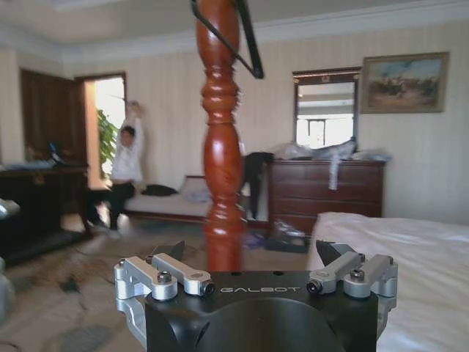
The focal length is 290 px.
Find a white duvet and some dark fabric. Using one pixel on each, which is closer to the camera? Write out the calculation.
White duvet: pixel (429, 320), depth ≈ 58.1 cm
Dark fabric: pixel (154, 190), depth ≈ 383.0 cm
Comparison: 58.1 < 383.0
Closer to the camera: white duvet
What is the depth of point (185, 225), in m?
3.801
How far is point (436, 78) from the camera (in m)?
3.010
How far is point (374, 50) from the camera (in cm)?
316.5
